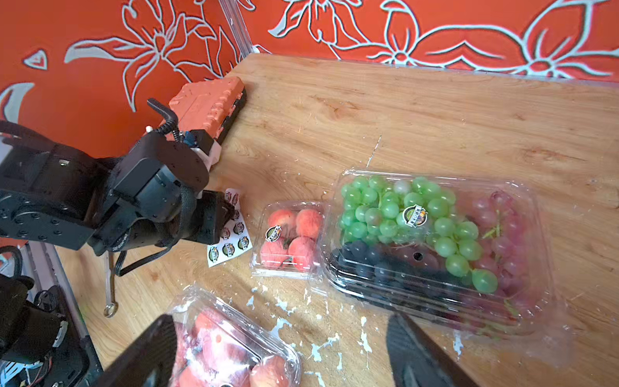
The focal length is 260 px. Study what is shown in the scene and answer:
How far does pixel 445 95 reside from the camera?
491 millimetres

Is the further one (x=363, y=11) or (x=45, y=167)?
(x=363, y=11)

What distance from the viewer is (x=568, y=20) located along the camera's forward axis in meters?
0.412

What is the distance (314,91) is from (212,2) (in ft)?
1.451

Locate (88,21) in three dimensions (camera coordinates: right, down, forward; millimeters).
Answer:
(-492, -358, 515)

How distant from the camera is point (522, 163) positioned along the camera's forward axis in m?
0.383

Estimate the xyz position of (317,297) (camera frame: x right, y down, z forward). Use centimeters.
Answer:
(0.8, 12.2, 34.2)

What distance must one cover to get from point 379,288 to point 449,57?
48.1 centimetres

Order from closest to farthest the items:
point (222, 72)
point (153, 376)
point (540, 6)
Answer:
point (153, 376) < point (540, 6) < point (222, 72)

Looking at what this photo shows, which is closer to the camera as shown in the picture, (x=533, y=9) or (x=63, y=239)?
(x=63, y=239)

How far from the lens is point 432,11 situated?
0.498 meters

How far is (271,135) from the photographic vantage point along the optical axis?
0.551 metres

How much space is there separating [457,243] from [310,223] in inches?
6.58

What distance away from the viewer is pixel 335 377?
29.3 centimetres

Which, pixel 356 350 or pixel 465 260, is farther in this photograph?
pixel 356 350

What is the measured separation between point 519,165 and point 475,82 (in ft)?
0.613

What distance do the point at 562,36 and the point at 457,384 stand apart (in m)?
0.565

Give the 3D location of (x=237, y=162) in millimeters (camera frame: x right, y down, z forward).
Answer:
(-153, -62, 530)

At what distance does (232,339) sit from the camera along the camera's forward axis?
0.269 metres

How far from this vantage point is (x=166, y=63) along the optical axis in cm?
67.5

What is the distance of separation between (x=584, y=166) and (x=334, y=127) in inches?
13.43

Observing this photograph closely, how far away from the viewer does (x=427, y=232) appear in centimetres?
28.5

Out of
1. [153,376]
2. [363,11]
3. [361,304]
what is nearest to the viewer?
[153,376]
